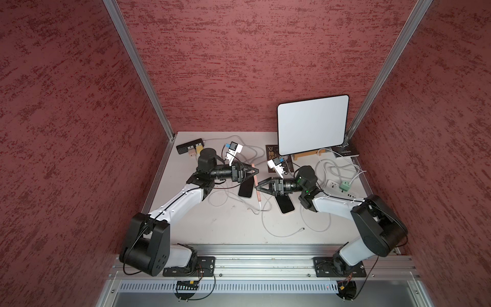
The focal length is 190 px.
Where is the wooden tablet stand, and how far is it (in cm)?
(295, 156), 107.4 cm
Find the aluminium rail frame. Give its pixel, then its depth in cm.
(391, 280), 77.5 cm
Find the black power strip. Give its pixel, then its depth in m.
(182, 148), 1.115 m
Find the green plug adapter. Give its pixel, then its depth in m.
(345, 186), 0.922 m
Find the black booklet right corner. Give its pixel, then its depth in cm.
(347, 150), 114.2 cm
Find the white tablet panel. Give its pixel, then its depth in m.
(313, 124), 1.059 m
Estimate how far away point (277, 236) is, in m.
0.837
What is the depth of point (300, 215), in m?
0.896
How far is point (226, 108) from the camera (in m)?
1.110
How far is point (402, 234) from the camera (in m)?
0.461
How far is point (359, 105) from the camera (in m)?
1.096
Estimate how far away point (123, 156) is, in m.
0.811
